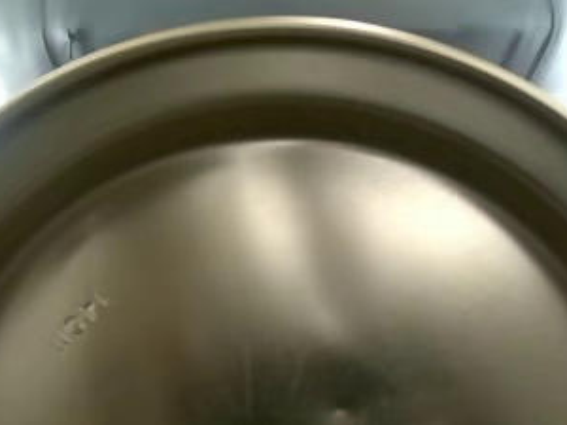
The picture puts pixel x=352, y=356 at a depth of 0.141 m.
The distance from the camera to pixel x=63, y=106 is 0.144 m.
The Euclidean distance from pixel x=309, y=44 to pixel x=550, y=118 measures 0.047 m.
